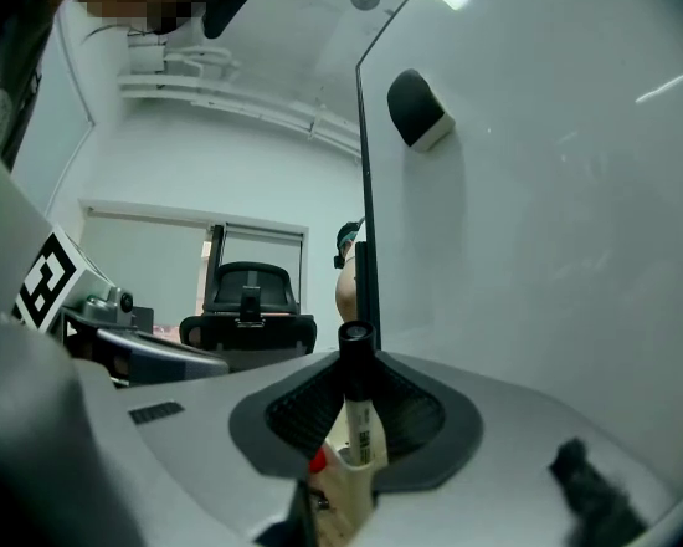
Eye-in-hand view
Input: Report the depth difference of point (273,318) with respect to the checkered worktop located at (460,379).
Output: not in frame
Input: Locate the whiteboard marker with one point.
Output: (355,405)
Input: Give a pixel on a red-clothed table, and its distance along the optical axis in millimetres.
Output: not in view
